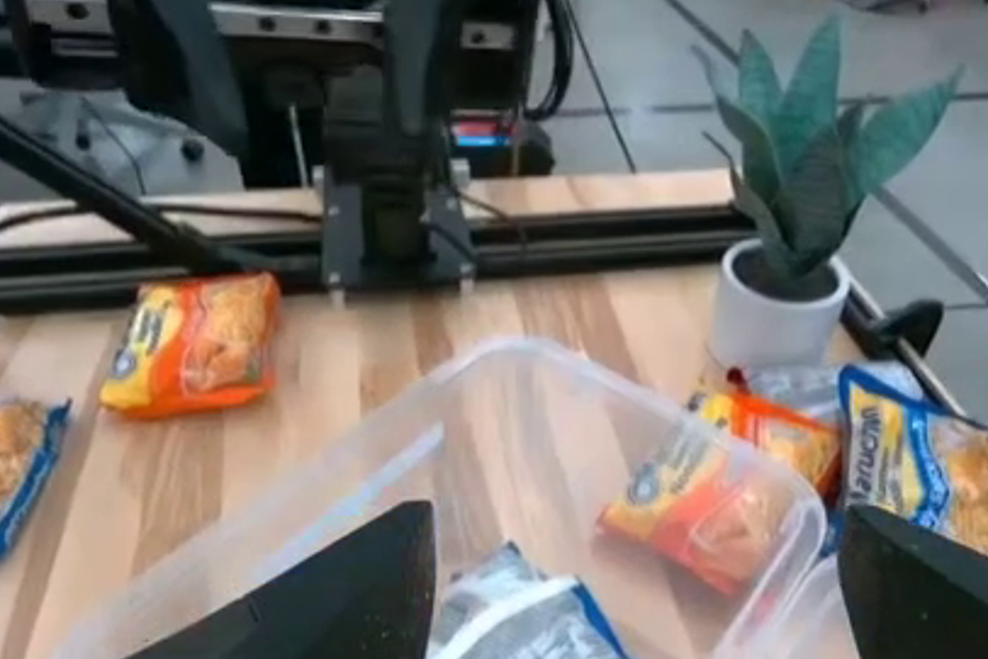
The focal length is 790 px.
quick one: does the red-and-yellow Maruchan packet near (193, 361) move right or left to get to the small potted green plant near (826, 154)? Right
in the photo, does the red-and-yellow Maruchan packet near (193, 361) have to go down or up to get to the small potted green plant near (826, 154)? Up
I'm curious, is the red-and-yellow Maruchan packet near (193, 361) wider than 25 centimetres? No
